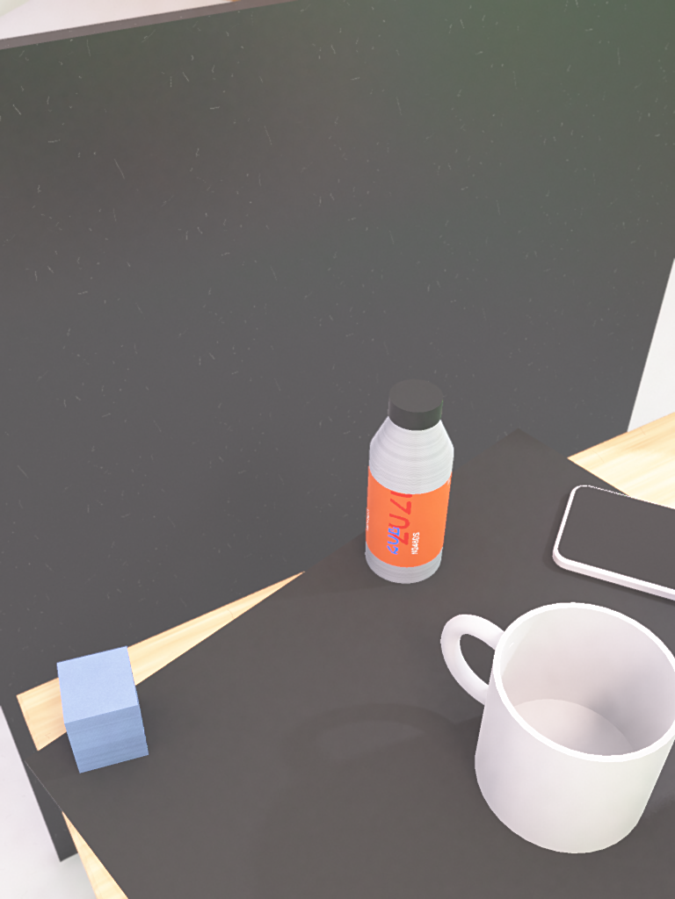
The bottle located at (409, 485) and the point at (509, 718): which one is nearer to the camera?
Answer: point at (509, 718)
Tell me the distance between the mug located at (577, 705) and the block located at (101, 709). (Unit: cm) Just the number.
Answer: 25
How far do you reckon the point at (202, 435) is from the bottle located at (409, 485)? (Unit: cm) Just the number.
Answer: 40
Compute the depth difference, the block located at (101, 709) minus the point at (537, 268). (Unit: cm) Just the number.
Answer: -54
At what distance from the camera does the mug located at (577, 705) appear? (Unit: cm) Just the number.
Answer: 53
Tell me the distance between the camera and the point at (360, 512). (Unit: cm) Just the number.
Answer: 111
